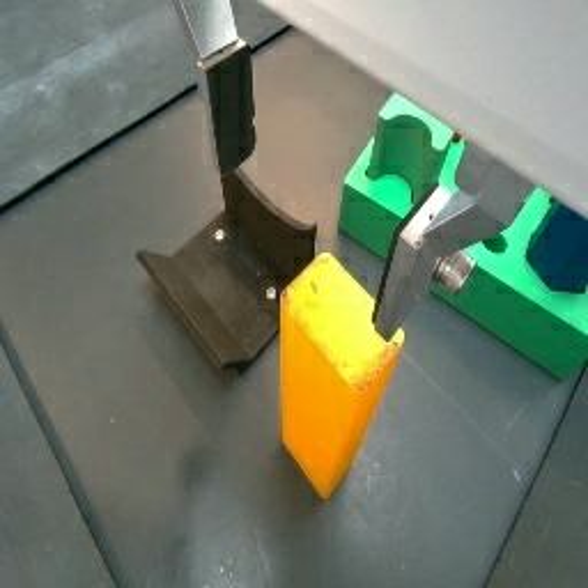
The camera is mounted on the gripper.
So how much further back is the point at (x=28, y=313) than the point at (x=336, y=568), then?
Taking the point at (x=336, y=568) as the reference, the point at (x=28, y=313) is farther away by 86 mm.
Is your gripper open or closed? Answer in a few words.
Open, fingers spread apart.
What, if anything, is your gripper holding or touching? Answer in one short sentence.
One finger appears to be touching the top edge of the yellow block, but nothing is gripped between the fingers.
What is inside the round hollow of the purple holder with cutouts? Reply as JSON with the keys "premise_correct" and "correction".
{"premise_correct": false, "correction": "The holder with cutouts is green, not purple, and its rounded hollow looks empty."}
